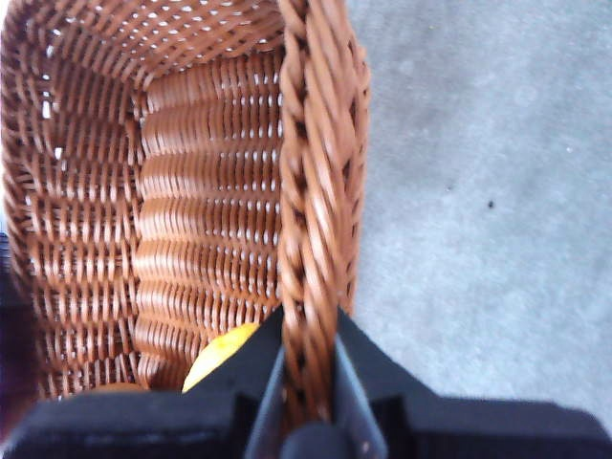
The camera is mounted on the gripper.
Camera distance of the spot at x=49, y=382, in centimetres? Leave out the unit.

21.5

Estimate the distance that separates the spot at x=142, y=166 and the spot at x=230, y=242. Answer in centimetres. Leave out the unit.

8.4

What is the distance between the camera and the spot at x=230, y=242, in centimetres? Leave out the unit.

20.2

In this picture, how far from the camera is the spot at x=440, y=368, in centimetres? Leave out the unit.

24.3

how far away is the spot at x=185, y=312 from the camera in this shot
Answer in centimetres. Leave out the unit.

21.4

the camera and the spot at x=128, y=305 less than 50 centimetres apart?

Yes.

